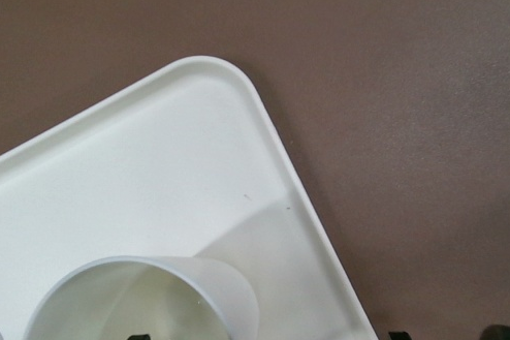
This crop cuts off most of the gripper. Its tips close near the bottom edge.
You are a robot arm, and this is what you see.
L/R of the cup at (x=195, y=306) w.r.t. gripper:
Left.
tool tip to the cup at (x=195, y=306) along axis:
47 mm.
